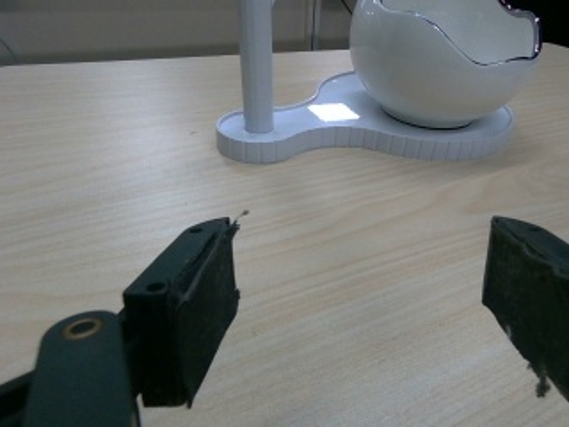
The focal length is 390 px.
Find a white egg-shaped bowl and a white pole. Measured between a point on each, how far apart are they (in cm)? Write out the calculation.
White egg-shaped bowl: at (447, 52), depth ≈ 22.9 cm
White pole: at (258, 36), depth ≈ 22.6 cm
Offset across the image ≈ 11.2 cm
Depth offset = 22.9 - 22.6 = 0.3 cm
Straight-line distance = sqrt(offset across the image^2 + depth offset^2) = sqrt(11.2^2 + 0.3^2) = 11.2 cm
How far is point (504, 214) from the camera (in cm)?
23.5
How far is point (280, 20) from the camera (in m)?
1.473
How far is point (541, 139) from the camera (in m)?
0.334
